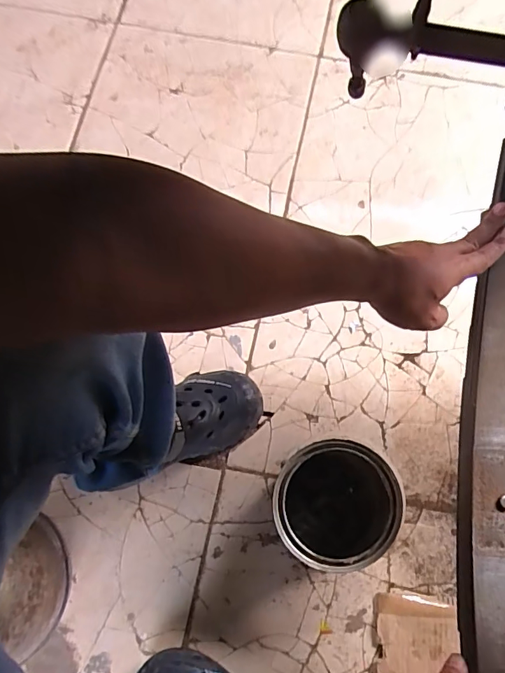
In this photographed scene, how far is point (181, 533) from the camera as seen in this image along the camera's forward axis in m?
0.633

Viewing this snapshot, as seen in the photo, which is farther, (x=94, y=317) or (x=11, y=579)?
(x=11, y=579)

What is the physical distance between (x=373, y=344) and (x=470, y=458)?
34.2 cm

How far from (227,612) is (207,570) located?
2.47 inches

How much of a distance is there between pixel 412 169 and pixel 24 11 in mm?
766

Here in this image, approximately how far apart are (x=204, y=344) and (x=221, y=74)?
53.8cm

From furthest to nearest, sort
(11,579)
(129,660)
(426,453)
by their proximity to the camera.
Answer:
(426,453) > (129,660) > (11,579)

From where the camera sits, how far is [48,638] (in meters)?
0.586

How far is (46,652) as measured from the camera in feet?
1.907

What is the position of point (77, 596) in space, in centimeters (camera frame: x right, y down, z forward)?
(-24.2, 36.4, 60.4)

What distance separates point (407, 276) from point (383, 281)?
2.4 centimetres

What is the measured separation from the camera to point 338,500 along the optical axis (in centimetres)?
62.0

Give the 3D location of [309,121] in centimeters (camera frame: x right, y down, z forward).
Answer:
(11.2, -39.5, 90.6)

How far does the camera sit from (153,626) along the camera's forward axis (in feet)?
1.931

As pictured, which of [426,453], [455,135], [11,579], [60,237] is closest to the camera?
[60,237]

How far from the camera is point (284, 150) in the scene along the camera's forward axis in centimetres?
91.2

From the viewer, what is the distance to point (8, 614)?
501 mm

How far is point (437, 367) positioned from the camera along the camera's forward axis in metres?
0.719

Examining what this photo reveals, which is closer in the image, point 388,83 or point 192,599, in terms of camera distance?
point 192,599

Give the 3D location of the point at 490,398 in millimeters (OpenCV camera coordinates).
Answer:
(235, 63, 425)

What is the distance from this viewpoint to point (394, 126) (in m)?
0.883

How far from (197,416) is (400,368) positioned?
33.8cm
